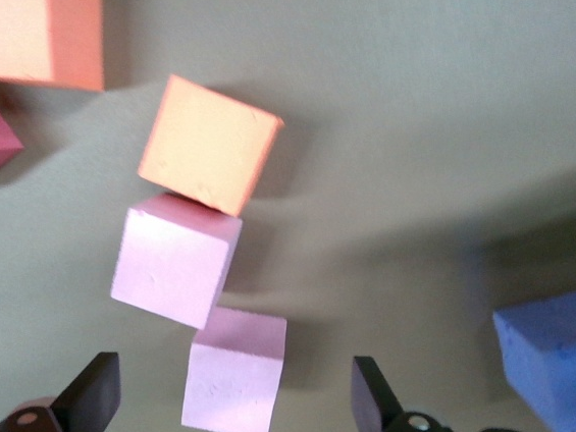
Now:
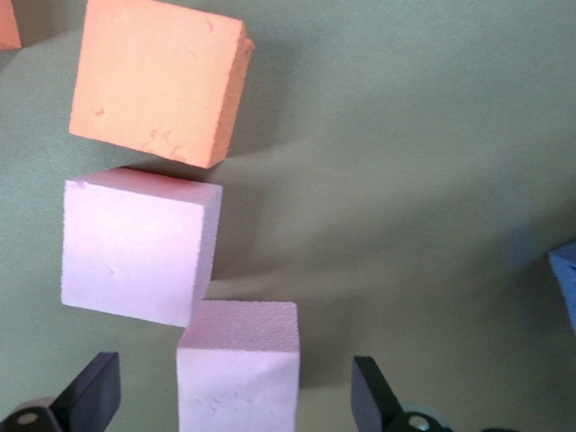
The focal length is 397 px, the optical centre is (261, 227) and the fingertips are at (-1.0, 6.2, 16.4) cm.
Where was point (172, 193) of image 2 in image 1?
[206, 227]
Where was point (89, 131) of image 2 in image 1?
[154, 177]
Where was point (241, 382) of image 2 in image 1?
[236, 376]
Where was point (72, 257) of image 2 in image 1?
[125, 264]
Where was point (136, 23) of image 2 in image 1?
[200, 108]
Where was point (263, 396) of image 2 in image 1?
[251, 389]
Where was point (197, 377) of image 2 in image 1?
[203, 367]
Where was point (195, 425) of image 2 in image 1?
[195, 403]
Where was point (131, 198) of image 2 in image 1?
[175, 228]
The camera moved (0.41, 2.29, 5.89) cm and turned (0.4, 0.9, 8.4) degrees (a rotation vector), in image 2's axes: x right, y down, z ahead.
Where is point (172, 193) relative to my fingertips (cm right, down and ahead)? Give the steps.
Same point in image 1: (206, 227)
Lens distortion: small
With the camera's turn undone = (206, 227) rotated by (-0.4, -0.9, -8.4) degrees = (200, 238)
Parallax in y = 238 - 193 = 45 px
Pixels from centre = 238 - 227 = 11 px
Depth = (focal length * move down - pixels from centre * move ahead) / parallax = (397 * 2.29 - 11 * 5.89) / 45 = (909.13 - 64.79) / 45 = 844.34 / 45 = 18.8 cm
Right of the camera = (x - centre x) * depth / focal length = (172 - 261) * 18.8 / 397 = -4.2 cm
Down from the camera = (y - centre y) * depth / focal length = (193 - 227) * 18.8 / 397 = -1.6 cm
From the fingertips = (right, down, depth) - fingertips = (-4.2, -1.6, 18.8) - (-1.0, 6.2, 16.4) = (-3.2, -7.8, 2.4) cm
Between the fingers? no
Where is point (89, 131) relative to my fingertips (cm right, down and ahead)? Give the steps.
Same point in image 1: (154, 177)
Lens distortion: small
With the camera's turn undone = (154, 177) rotated by (-0.4, -0.9, -8.4) degrees = (141, 196)
Parallax in y = 196 - 131 = 65 px
Pixels from centre = 196 - 227 = -31 px
Depth = (focal length * move down - pixels from centre * move ahead) / parallax = (397 * 2.29 - (-31) * 5.89) / 65 = (909.13 - (-182.59)) / 65 = 1091.72 / 65 = 16.8 cm
Right of the camera = (x - centre x) * depth / focal length = (89 - 261) * 16.8 / 397 = -7.3 cm
Down from the camera = (y - centre y) * depth / focal length = (131 - 227) * 16.8 / 397 = -4.1 cm
From the fingertips = (right, down, depth) - fingertips = (-7.3, -4.1, 16.8) - (-1.0, 6.2, 16.4) = (-6.3, -10.3, 0.4) cm
Between the fingers? no
